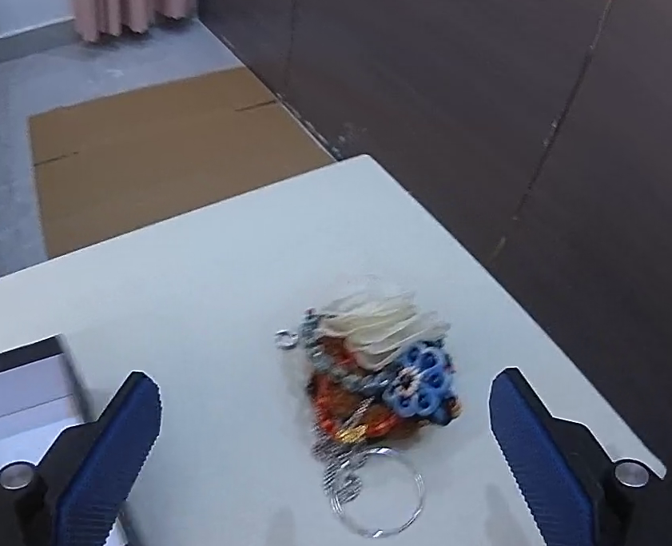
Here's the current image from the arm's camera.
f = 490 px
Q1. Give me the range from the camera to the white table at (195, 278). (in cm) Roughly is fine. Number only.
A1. 33

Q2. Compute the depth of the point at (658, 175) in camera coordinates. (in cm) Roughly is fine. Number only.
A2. 52

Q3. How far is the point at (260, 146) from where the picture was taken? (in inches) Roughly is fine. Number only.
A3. 46

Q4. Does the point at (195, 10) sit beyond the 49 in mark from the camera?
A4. Yes.

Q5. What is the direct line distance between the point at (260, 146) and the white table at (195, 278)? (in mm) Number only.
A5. 895

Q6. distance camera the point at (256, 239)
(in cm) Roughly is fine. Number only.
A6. 36

